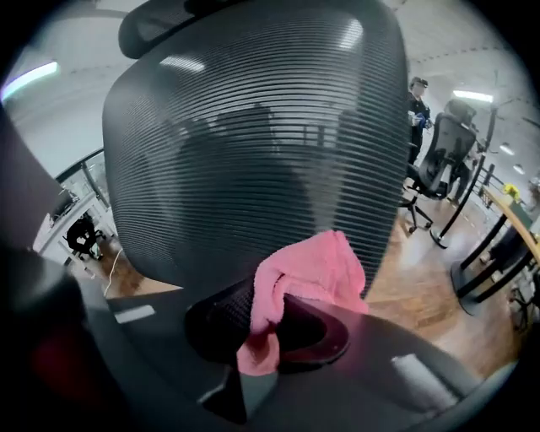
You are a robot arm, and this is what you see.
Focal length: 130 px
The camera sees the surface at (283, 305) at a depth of 8.2 cm.
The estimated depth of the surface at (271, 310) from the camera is 7.8 cm.
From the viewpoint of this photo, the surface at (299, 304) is 7.5 cm away.
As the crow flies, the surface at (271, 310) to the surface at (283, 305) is 1.0 cm.
